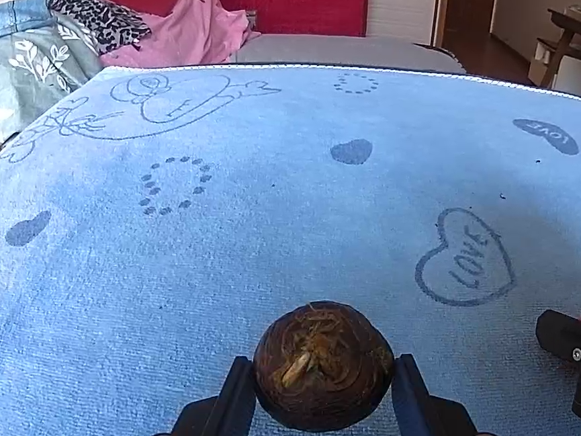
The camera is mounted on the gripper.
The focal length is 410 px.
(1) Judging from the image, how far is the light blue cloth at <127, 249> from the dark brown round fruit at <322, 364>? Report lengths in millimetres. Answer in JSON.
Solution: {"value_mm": 154}
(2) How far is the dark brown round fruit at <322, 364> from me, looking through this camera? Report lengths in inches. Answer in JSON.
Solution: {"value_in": 4.2}
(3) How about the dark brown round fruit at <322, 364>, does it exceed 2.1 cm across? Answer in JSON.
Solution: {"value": true}
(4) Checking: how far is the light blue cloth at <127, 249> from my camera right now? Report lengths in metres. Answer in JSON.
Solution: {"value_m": 0.211}
